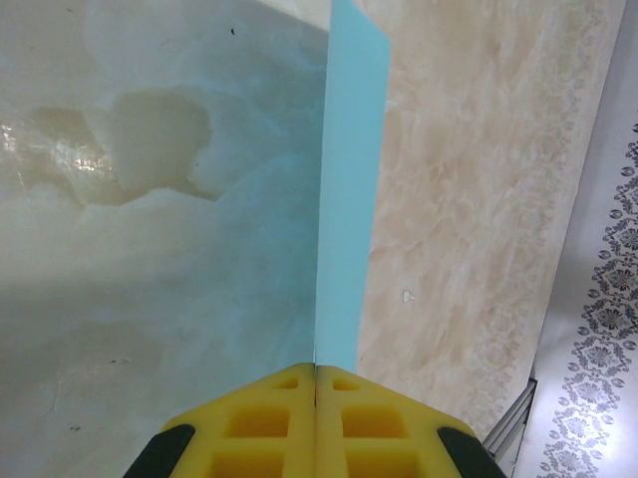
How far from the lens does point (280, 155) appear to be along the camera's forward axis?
0.124m

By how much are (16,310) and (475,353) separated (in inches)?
13.22

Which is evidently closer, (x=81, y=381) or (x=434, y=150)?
(x=81, y=381)

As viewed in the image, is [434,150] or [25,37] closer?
[25,37]

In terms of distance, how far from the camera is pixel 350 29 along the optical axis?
129mm

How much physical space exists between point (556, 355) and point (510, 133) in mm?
475

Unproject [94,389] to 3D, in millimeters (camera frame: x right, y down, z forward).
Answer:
(-54, 37, 97)

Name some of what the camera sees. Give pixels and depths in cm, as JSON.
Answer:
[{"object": "glossy counter", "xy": [60, 150], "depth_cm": 8.0}]

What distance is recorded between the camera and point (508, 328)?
0.408m

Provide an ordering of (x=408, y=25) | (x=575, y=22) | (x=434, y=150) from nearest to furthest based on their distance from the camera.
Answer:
(x=408, y=25) → (x=434, y=150) → (x=575, y=22)

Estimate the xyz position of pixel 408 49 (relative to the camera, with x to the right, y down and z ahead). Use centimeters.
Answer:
(4.0, -8.1, 16.3)

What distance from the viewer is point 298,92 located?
0.407 feet

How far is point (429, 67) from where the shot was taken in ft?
0.584

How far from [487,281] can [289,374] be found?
0.906ft

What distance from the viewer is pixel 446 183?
217 millimetres

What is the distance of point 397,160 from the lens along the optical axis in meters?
0.176

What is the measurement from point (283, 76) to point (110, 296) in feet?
0.258

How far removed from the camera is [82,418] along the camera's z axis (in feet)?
0.316
